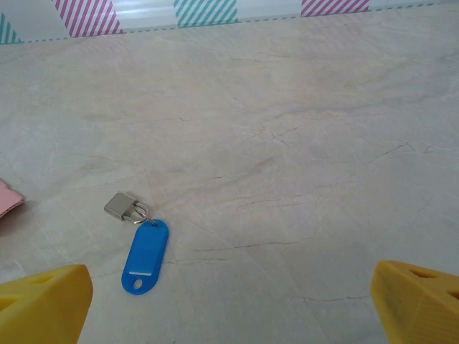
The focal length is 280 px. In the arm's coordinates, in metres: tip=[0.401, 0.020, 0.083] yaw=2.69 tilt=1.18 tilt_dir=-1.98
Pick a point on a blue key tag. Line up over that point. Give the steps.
Blue key tag: at (145, 256)
Where the gripper would land: (243, 329)
Offset right in the picture ≈ -0.059 m
Offset up in the picture ≈ 0.041 m
Picture right, in the arm's axes = (cos(yaw), sin(yaw)) = (cos(2.69), sin(2.69)) = (-0.900, 0.436)
Picture up, in the arm's axes = (-sin(yaw), cos(yaw)) = (-0.436, -0.900)
Move = offset right × picture right + offset up × picture up = -0.059 × (-0.900, 0.436) + 0.041 × (-0.436, -0.900) = (0.035, -0.063) m
Goal = tip + move = (0.401, 0.020) + (0.035, -0.063) = (0.436, -0.043) m
Length of the move = √(0.035² + (-0.063)²) = 0.072 m
Lined up before moving (within 0.02 m)? 0.072 ≥ 0.02, so no
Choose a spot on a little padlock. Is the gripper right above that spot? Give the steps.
Little padlock: at (123, 206)
Where the gripper would land: (243, 329)
Offset right in the picture ≈ -0.081 m
Offset up in the picture ≈ 0.077 m
Picture right, in the arm's axes = (cos(yaw), sin(yaw)) = (cos(2.69), sin(2.69)) = (-0.900, 0.436)
Picture up, in the arm's axes = (-sin(yaw), cos(yaw)) = (-0.436, -0.900)
Move = offset right × picture right + offset up × picture up = -0.081 × (-0.900, 0.436) + 0.077 × (-0.436, -0.900) = (0.039, -0.105) m
Goal = tip + move = (0.401, 0.020) + (0.039, -0.105) = (0.440, -0.085) m
Length of the move = √(0.039² + (-0.105)²) = 0.112 m
Lined up (within 0.02 m)? 0.112 ≥ 0.02, so no
